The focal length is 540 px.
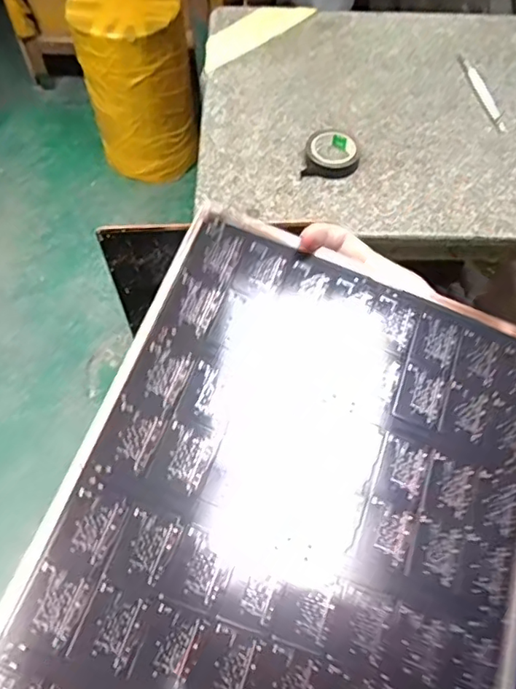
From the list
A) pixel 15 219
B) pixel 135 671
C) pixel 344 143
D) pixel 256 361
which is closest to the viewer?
pixel 135 671

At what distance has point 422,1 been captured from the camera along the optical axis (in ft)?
4.060

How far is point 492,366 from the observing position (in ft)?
1.103

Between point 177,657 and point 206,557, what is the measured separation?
4.7 cm

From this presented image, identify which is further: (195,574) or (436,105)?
(436,105)

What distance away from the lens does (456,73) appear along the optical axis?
72.6cm

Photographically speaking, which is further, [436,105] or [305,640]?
[436,105]

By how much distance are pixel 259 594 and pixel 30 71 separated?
1.559 metres

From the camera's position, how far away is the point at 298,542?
27.3cm

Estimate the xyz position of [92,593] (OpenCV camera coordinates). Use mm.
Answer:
(-79, 119, 248)

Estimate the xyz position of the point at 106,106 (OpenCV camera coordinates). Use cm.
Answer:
(-31.2, -48.3, 121.3)

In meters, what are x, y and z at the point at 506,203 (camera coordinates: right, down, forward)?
(0.281, -0.156, 0.627)

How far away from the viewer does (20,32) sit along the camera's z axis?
4.528ft

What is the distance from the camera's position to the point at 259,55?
0.753m

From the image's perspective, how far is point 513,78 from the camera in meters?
0.723

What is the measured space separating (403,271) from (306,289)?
0.239 feet

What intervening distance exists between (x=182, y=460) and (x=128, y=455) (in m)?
0.028

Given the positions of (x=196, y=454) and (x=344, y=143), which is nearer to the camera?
(x=196, y=454)

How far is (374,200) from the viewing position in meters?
0.630

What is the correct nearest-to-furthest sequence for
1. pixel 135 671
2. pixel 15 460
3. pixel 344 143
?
pixel 135 671
pixel 344 143
pixel 15 460

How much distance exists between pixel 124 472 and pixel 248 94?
573 millimetres

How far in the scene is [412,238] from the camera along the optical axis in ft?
1.995

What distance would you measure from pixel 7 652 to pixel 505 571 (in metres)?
0.255
